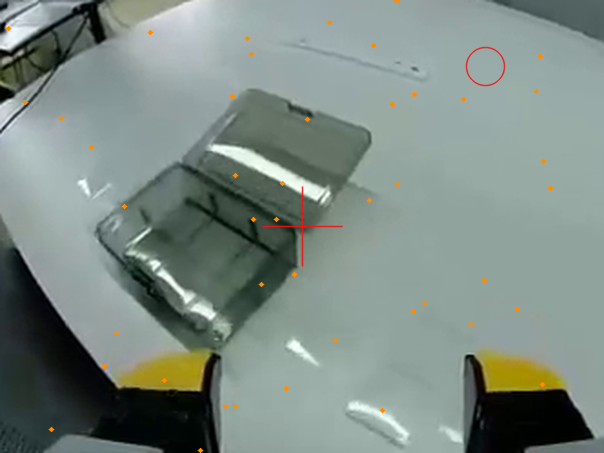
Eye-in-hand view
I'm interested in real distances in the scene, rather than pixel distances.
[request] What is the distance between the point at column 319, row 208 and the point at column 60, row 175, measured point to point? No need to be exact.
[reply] 37 cm
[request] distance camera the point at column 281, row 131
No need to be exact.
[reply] 38 cm
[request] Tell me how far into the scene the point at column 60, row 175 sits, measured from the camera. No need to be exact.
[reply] 45 cm
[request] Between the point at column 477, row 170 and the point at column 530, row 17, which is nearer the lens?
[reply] the point at column 477, row 170
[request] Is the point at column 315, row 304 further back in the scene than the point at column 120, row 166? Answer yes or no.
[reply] no
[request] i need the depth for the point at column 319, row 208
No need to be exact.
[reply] 33 cm
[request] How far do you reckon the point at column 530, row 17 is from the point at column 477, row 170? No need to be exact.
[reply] 78 cm
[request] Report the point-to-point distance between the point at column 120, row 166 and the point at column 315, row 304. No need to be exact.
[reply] 31 cm
